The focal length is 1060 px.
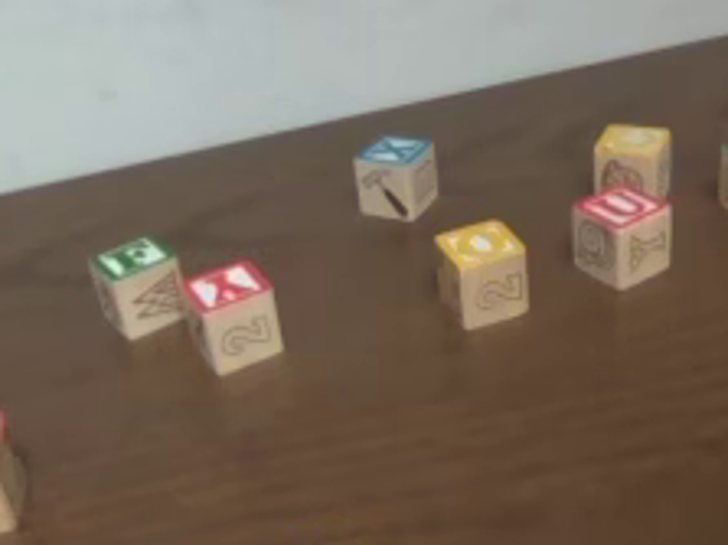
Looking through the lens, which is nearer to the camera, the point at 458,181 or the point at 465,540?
the point at 465,540

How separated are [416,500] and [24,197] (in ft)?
1.137

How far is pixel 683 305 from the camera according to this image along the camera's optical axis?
0.426 metres

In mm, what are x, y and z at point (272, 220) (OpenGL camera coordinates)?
(-46, 27, -538)

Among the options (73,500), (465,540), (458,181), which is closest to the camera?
(465,540)

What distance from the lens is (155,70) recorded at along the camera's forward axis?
600 mm

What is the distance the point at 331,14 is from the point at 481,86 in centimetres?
10.7

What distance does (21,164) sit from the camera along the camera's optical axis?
0.607m

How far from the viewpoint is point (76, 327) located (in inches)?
18.58

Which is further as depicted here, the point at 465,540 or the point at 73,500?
the point at 73,500

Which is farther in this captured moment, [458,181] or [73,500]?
[458,181]

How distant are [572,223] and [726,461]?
0.172 meters

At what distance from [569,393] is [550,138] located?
22.4 centimetres

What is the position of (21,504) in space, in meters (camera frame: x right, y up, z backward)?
(-0.118, -0.080, -0.370)

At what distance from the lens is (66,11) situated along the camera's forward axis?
57.3 cm

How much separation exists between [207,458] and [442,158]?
9.82 inches

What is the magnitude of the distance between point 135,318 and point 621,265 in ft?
0.675

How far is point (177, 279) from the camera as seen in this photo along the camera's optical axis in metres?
0.456

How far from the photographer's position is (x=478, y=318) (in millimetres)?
430

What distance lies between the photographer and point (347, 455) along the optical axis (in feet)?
1.232

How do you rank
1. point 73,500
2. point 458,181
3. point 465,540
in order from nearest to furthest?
1. point 465,540
2. point 73,500
3. point 458,181

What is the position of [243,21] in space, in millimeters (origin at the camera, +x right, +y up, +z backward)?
(-68, 142, -599)

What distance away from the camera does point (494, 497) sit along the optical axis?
34.8 cm
